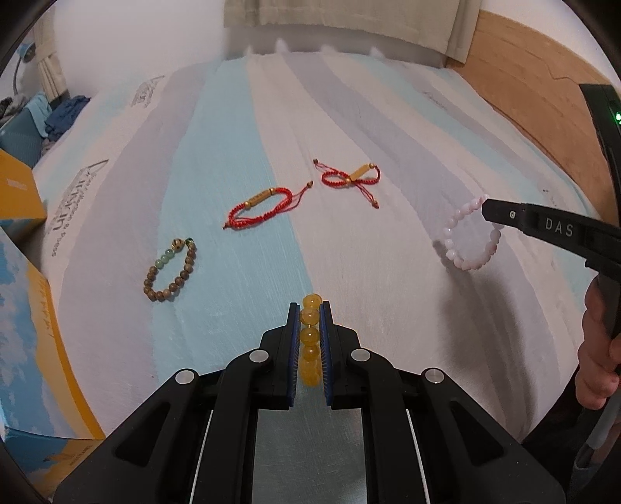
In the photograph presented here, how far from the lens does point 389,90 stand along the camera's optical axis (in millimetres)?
614

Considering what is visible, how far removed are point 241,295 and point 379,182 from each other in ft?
0.736

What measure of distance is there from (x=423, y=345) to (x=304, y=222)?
6.61 inches

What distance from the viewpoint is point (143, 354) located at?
156 mm

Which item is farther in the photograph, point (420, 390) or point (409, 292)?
point (409, 292)

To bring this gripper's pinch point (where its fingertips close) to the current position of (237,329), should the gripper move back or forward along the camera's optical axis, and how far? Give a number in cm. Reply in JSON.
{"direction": "forward", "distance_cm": 5.0}

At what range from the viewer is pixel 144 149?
348 millimetres

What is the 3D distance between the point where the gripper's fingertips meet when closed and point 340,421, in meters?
0.095

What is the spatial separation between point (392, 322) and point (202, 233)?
0.671 ft

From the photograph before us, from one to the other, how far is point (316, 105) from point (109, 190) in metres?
0.461

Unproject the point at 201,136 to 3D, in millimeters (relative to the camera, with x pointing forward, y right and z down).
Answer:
(369, -198, -219)

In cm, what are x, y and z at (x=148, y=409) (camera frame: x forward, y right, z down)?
(4.6, -4.7, 4.5)

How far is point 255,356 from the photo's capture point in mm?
76

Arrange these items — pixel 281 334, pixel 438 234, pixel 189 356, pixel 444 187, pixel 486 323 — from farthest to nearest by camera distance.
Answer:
pixel 444 187 → pixel 438 234 → pixel 486 323 → pixel 189 356 → pixel 281 334

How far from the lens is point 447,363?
0.172 metres

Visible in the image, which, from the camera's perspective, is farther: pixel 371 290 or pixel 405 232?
pixel 405 232

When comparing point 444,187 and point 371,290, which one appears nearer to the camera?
point 371,290

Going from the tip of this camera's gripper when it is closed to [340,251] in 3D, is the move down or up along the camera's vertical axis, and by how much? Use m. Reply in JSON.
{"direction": "up", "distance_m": 0.038}

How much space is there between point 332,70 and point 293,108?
42.0cm

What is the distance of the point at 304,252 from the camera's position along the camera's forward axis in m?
0.225

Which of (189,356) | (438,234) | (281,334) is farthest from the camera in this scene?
(438,234)

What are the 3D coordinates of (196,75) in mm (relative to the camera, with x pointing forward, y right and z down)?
(616, -413, -658)

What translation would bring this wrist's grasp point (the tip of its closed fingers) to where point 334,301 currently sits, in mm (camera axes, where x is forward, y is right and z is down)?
(69, 22, 5)

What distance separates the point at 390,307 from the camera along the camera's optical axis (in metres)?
0.200

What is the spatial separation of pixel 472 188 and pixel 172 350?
46.1 cm

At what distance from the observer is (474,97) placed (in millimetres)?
756

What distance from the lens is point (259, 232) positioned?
0.234 metres
